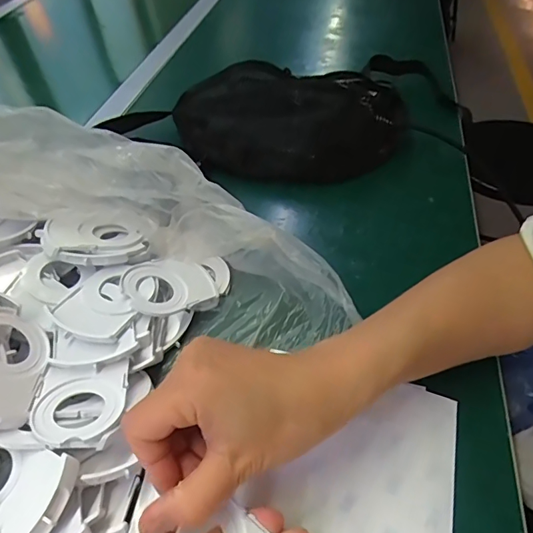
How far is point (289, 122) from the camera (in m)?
0.491
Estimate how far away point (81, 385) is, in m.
0.273
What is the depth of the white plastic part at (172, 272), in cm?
36.2
